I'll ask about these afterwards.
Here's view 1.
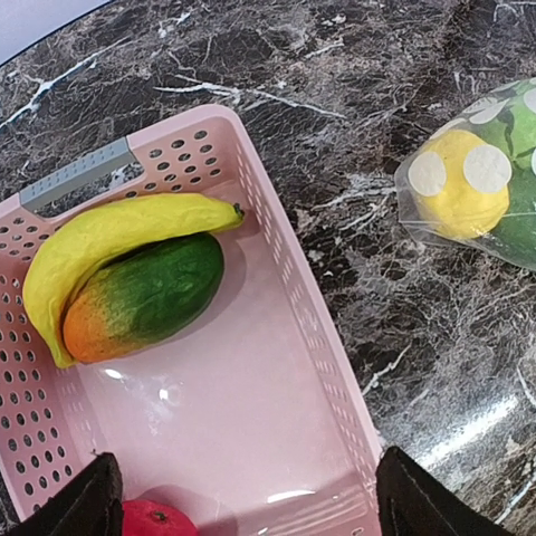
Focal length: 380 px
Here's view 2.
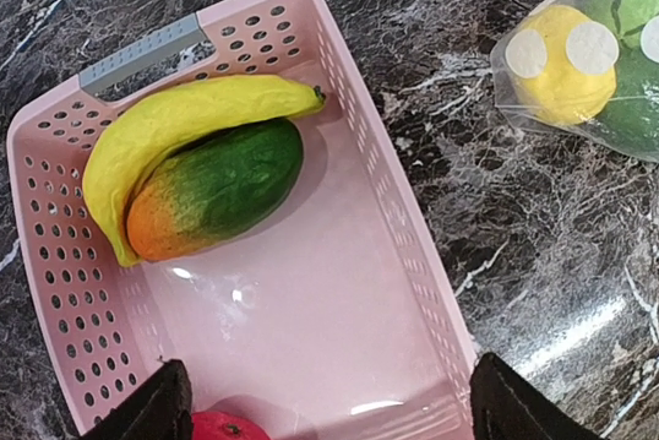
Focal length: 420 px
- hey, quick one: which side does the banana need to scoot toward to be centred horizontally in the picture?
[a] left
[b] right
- b
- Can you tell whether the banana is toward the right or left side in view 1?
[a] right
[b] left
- b
